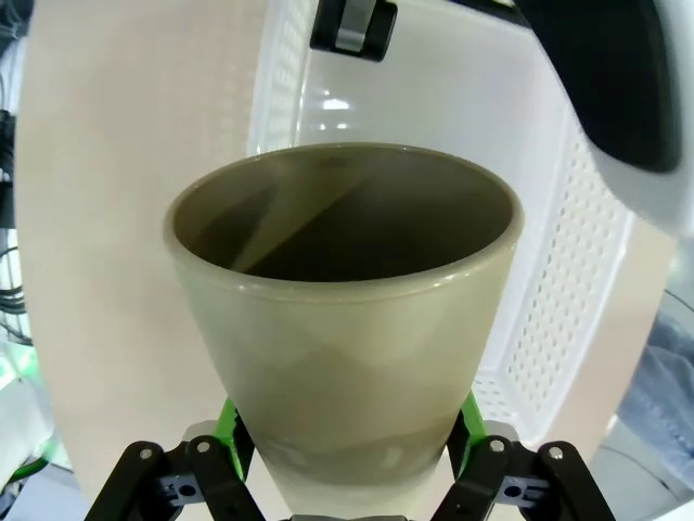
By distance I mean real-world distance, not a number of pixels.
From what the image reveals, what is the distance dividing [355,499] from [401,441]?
0.035 metres

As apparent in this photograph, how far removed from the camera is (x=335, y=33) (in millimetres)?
116

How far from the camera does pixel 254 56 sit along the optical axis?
0.217 meters

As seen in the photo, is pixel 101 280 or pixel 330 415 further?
pixel 101 280

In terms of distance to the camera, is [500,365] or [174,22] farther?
[500,365]

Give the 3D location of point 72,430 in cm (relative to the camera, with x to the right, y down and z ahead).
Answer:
(-27.8, 15.5, 30.1)

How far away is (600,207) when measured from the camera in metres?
0.211

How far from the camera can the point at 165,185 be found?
23.8 cm

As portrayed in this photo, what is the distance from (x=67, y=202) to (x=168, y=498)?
0.243 metres

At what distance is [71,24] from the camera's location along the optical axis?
189mm

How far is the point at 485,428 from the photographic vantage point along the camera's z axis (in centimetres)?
10.5

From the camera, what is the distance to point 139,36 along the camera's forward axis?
202mm

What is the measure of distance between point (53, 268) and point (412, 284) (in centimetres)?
30.7

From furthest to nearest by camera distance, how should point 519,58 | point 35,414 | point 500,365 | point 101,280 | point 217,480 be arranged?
1. point 35,414
2. point 500,365
3. point 101,280
4. point 519,58
5. point 217,480

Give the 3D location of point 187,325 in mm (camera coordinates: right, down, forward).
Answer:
(-120, 37, 273)

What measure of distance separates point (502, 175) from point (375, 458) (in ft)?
0.731

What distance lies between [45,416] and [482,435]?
0.616 meters

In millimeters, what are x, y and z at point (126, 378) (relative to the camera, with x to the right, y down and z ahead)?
(-187, 86, 285)

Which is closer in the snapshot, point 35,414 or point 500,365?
point 500,365

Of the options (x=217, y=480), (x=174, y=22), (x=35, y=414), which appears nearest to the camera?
(x=217, y=480)

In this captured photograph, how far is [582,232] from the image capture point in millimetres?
228

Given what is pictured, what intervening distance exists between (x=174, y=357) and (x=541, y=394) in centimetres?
27.6

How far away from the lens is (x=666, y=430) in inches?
20.19
